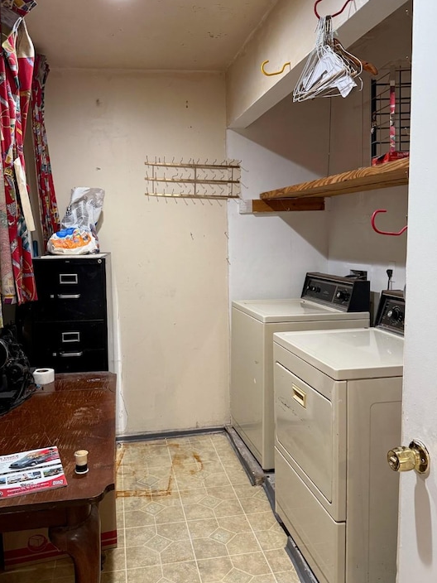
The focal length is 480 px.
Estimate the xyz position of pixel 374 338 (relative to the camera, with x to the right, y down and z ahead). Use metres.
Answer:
(0.74, 0.22, 2.33)

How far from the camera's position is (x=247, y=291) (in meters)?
3.54

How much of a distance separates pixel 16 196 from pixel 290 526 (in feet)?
6.37

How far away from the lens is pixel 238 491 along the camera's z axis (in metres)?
2.77

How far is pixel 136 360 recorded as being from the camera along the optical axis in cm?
346

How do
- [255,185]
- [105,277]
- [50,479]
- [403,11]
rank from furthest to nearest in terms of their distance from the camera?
[255,185], [105,277], [403,11], [50,479]

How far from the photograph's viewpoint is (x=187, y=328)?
352 centimetres

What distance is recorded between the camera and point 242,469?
302 centimetres

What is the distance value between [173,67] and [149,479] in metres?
2.66

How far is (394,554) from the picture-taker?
1.86m

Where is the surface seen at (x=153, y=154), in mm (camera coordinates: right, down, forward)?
(-453, -951, 3357)

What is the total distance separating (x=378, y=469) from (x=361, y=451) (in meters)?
0.10

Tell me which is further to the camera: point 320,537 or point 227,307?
point 227,307

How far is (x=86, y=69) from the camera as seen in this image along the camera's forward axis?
3192mm

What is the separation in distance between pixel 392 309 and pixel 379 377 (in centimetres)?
78

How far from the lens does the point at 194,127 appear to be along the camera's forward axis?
3.40 meters

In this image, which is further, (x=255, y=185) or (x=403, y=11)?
(x=255, y=185)

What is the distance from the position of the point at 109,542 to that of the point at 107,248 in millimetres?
1852

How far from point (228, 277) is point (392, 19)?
72.3 inches

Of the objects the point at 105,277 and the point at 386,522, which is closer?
the point at 386,522

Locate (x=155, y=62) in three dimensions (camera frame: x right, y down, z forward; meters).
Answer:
(-0.41, -1.48, 3.13)

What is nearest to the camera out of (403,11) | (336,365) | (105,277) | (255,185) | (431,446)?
(431,446)

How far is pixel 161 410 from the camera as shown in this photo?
3.53 meters
